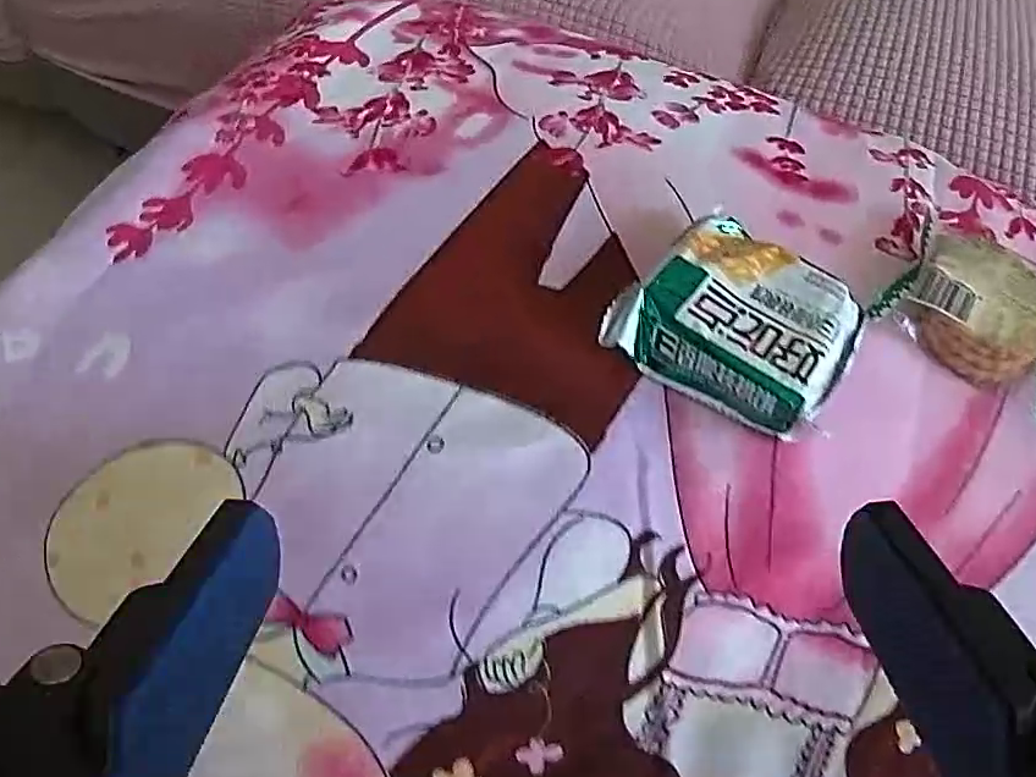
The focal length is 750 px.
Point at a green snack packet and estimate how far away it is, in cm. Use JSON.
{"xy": [737, 339], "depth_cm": 20.7}
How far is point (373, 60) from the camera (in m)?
0.327
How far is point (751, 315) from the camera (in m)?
0.213
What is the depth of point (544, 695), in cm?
17.4
